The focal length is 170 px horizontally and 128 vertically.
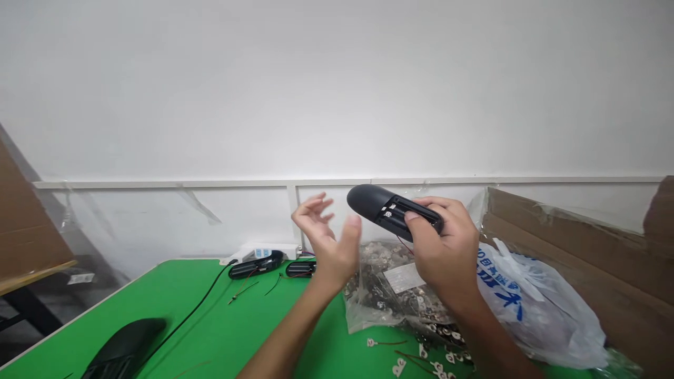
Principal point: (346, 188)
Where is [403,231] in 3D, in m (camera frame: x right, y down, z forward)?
(0.065, 0.065, 0.190)

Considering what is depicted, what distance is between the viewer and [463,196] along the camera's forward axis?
20.93 inches

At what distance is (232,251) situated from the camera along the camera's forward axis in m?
0.578

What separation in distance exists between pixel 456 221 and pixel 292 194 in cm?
40.4

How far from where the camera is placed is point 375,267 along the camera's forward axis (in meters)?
0.417

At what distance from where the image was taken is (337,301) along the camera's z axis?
15.19 inches

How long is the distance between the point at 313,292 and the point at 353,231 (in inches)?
5.04

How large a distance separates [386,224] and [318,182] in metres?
0.304

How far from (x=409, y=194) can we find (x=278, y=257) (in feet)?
1.523

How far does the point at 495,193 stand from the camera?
1.569 feet

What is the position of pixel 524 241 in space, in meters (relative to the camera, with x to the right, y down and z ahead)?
(0.451, 0.176, 0.420)

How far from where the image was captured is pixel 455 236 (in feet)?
0.546

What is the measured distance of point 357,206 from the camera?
22.9 cm

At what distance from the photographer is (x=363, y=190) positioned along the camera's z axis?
228 millimetres

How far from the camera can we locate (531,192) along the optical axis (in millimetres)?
505

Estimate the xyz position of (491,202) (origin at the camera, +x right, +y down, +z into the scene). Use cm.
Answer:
(44.6, 5.7, 51.0)
